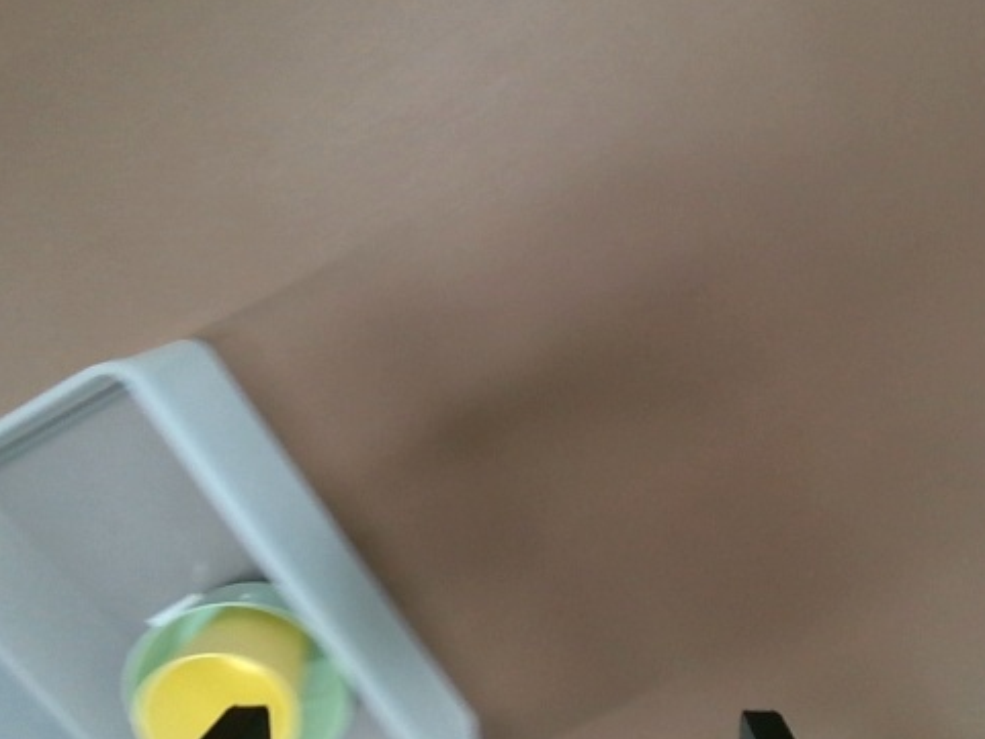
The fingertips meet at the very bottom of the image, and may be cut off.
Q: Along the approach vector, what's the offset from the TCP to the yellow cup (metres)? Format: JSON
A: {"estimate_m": 0.227}
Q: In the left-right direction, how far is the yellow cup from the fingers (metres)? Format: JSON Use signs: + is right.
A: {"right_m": -0.147}
